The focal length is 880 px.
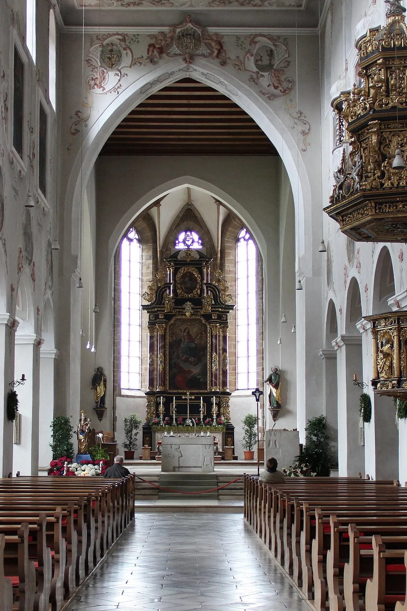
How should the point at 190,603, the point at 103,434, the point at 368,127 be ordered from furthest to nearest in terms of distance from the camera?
the point at 103,434 > the point at 368,127 > the point at 190,603

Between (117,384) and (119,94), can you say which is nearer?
(119,94)

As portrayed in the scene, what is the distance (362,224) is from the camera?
8968mm

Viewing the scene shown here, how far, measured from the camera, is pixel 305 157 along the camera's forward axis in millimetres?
19075

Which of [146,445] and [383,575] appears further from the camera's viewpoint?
[146,445]

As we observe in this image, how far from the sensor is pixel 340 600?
233 inches

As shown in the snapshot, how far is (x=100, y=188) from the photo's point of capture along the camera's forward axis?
2567cm

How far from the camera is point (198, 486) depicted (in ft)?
64.1

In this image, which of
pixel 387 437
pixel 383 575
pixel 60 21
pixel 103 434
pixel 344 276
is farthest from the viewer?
pixel 103 434

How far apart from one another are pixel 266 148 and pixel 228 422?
8993 millimetres

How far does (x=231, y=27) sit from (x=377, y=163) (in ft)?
37.6

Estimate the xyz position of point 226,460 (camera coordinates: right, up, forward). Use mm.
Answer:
(738, -4918, 27745)

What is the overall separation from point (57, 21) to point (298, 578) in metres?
14.1

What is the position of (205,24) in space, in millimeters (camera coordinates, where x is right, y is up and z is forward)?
(51, 6077, 19361)

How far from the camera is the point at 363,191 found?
8667 millimetres

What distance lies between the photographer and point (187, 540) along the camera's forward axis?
11545 mm

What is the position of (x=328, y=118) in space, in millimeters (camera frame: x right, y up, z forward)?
(2582, 3867, 18402)

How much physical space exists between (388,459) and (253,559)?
13.7 feet

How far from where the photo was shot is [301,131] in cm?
1918

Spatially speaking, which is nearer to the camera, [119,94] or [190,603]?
[190,603]

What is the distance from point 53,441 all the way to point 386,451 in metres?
7.23

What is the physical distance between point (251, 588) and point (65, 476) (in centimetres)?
680

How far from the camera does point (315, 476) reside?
1674 centimetres
